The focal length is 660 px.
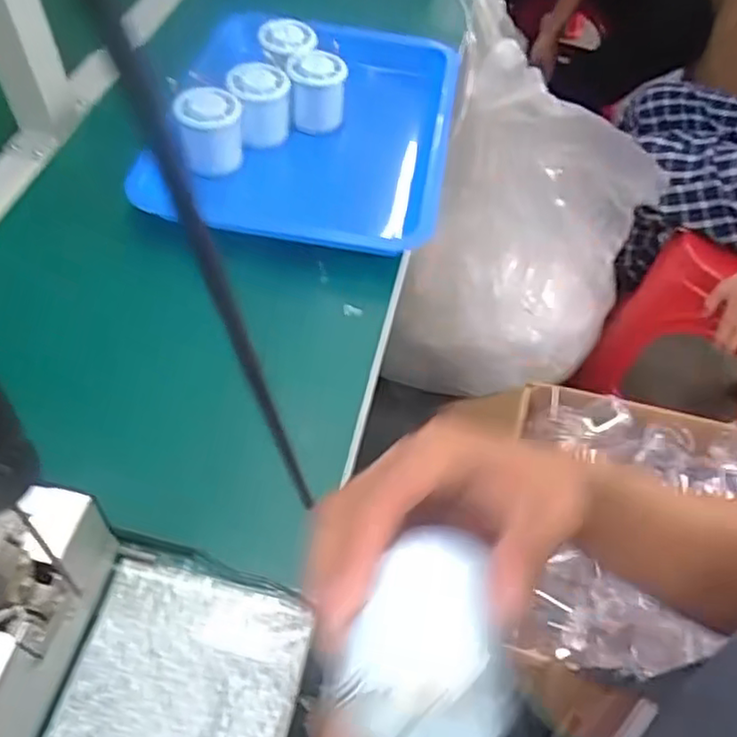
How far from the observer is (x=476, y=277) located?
3.388ft

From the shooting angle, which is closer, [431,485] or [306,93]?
[431,485]

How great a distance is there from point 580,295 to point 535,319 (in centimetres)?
8.2

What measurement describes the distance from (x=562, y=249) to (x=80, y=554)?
0.802m

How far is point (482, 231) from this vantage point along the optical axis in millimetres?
993

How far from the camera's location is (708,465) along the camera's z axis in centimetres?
90.4

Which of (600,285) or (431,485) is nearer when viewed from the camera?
(431,485)

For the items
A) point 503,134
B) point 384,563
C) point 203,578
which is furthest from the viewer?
point 503,134

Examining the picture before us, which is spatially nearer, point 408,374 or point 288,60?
point 288,60

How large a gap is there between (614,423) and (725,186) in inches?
14.73

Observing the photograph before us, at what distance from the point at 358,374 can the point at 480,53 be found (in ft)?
1.603

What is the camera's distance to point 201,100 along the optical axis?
573mm

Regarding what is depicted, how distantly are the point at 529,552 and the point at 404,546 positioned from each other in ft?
0.155

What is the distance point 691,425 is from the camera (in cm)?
93.1

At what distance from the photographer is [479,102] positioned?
0.868m

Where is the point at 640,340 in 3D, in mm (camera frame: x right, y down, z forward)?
(446, -46, 1085)

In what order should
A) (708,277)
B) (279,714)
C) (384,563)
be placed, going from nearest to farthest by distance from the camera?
1. (384,563)
2. (279,714)
3. (708,277)

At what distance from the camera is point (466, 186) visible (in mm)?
958

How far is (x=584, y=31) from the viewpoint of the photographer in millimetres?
1859

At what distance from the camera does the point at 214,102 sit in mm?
576

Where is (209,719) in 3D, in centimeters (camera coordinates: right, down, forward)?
(-8.6, 18.9, 35.6)

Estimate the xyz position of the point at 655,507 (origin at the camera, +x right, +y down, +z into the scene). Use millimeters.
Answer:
(157, 76, 362)

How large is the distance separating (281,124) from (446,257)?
0.453 metres
